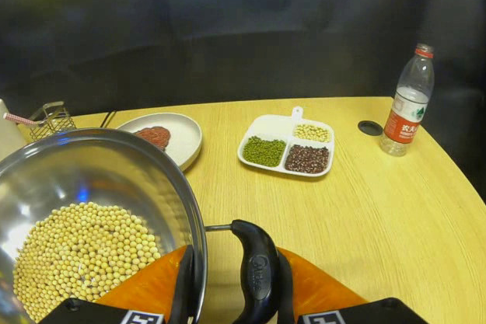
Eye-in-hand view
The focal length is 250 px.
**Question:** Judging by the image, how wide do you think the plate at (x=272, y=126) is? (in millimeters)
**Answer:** 168 millimeters

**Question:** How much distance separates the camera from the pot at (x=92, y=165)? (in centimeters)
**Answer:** 21.7 centimeters

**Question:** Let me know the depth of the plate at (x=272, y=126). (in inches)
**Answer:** 19.1 inches

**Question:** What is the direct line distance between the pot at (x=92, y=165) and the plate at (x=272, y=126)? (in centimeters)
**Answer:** 35.1 centimeters

